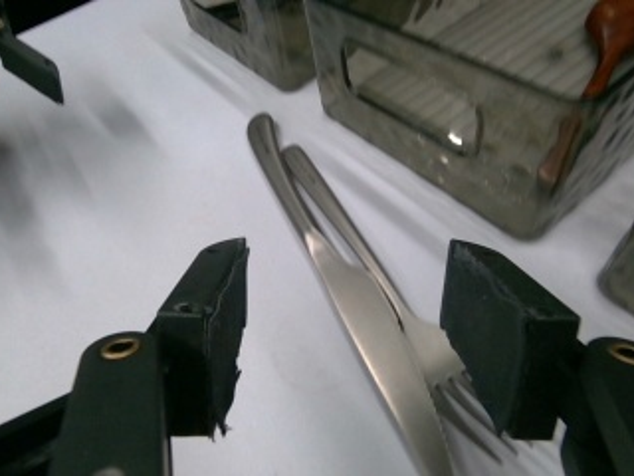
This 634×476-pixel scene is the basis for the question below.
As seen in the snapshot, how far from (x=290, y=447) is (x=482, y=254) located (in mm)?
111

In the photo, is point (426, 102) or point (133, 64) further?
point (133, 64)

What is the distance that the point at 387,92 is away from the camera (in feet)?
0.897

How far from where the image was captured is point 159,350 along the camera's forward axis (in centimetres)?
6.6

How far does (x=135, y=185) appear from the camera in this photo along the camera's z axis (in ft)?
0.866

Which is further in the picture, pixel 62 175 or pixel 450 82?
pixel 62 175

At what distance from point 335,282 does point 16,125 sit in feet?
0.989

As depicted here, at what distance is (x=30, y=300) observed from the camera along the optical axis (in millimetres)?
225

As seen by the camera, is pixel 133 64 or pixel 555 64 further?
pixel 133 64

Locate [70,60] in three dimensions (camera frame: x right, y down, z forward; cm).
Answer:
(-22.4, -16.1, 38.1)

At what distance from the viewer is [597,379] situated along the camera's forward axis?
0.063 metres

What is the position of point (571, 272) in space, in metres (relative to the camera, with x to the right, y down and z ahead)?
(0.106, 0.014, 0.182)

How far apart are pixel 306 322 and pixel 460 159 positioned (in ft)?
0.325

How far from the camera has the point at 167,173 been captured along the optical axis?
26.5 cm

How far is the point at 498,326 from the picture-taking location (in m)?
0.080

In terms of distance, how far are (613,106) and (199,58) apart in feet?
0.959

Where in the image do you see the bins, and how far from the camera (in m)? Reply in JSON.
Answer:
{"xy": [500, 129], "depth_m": 0.163}

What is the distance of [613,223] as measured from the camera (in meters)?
0.192
